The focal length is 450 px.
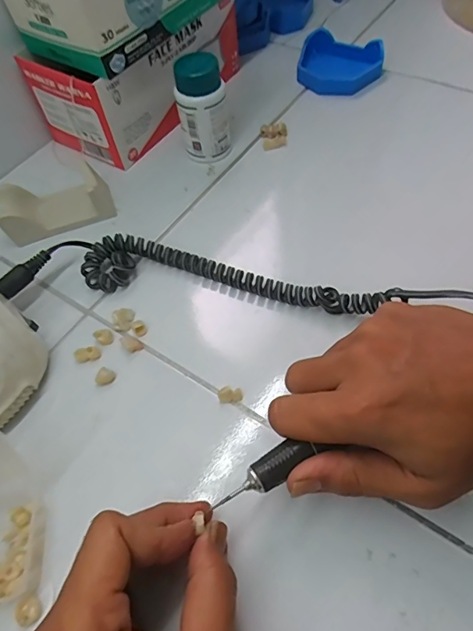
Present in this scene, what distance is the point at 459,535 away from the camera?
0.243 metres

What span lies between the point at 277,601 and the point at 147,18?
417 millimetres

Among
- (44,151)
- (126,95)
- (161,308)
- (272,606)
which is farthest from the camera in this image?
(44,151)

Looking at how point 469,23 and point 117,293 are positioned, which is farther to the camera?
point 469,23

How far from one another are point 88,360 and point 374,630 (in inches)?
9.23

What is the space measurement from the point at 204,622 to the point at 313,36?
54.1 centimetres

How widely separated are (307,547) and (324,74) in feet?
1.442

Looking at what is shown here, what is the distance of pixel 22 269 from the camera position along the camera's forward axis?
1.090 ft

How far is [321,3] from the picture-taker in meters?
0.584

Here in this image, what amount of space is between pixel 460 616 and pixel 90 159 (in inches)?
17.89

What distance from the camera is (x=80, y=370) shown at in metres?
0.314

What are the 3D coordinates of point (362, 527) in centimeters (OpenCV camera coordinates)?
(7.0, 11.8, 24.7)

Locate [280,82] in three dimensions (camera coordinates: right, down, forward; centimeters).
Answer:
(5.0, -26.6, 50.8)

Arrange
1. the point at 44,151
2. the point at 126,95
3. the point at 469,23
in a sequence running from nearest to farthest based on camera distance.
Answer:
the point at 126,95
the point at 44,151
the point at 469,23

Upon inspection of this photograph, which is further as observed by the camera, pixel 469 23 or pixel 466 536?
pixel 469 23

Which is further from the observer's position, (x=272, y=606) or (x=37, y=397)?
(x=37, y=397)

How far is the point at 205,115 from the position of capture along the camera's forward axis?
1.263 ft

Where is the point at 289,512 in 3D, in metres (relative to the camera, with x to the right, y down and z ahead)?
(0.030, 0.112, 0.254)

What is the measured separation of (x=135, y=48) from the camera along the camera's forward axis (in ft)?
1.186

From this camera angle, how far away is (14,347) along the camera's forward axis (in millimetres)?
284

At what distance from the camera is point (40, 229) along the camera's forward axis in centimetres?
37.7

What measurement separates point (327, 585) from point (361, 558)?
0.076 feet

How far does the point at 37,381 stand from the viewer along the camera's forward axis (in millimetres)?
301
